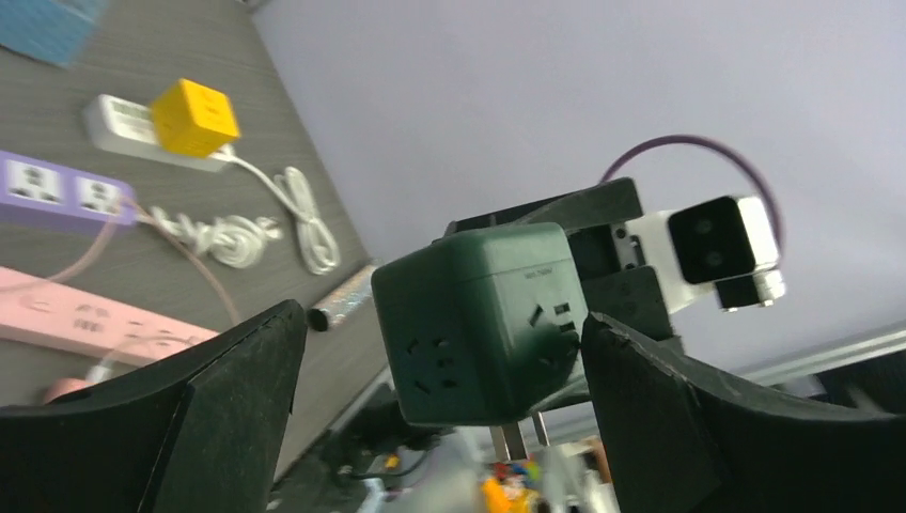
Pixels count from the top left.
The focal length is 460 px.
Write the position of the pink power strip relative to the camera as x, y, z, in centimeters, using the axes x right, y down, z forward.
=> (-31.2, 4.8, 36.1)
